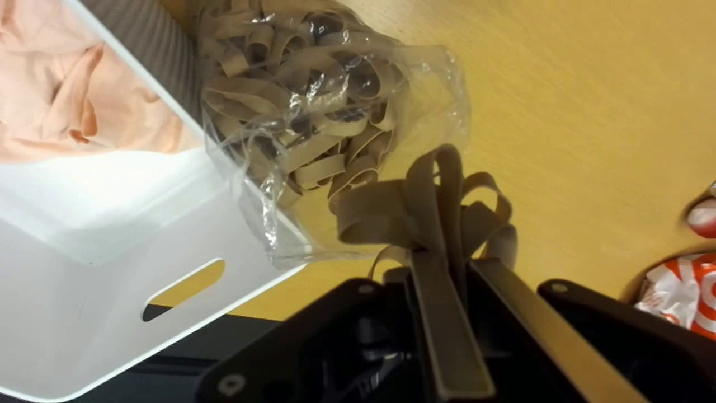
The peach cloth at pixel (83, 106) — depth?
0.315 meters
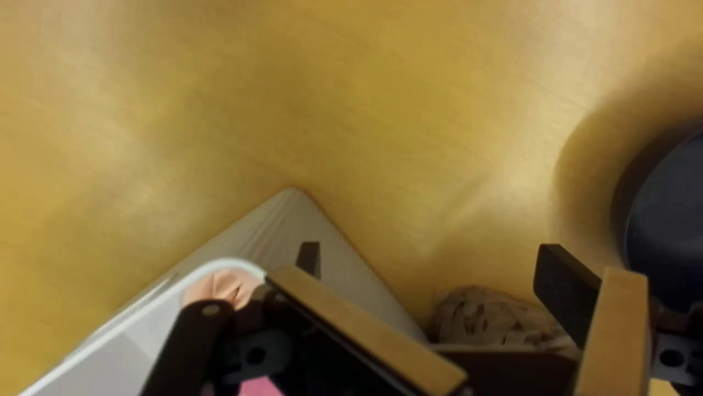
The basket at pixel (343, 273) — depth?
0.319 meters
